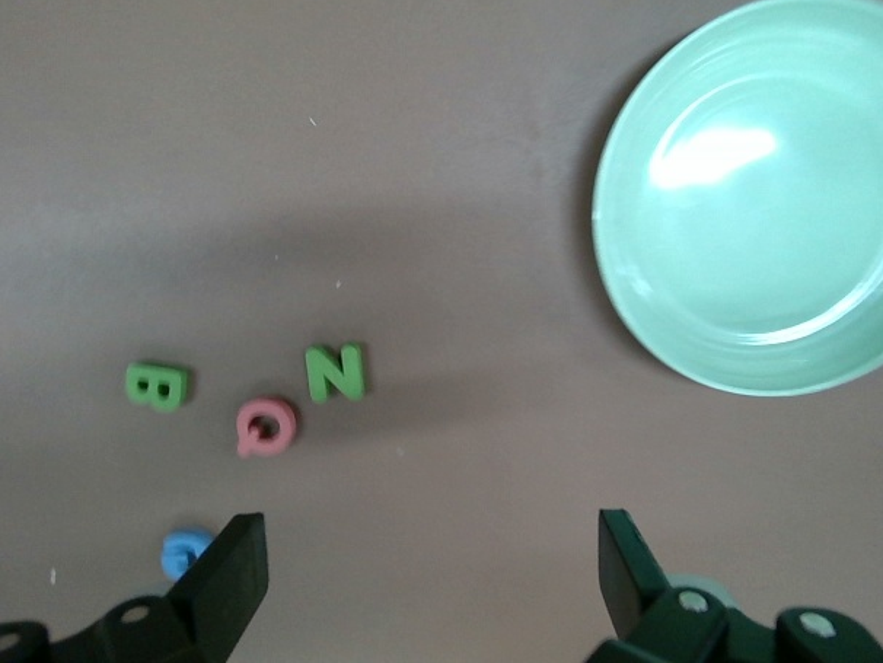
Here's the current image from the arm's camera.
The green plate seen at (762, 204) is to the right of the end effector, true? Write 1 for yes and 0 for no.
1
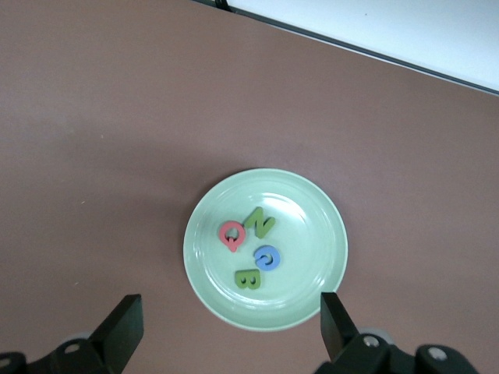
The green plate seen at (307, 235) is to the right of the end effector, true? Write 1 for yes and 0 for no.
1
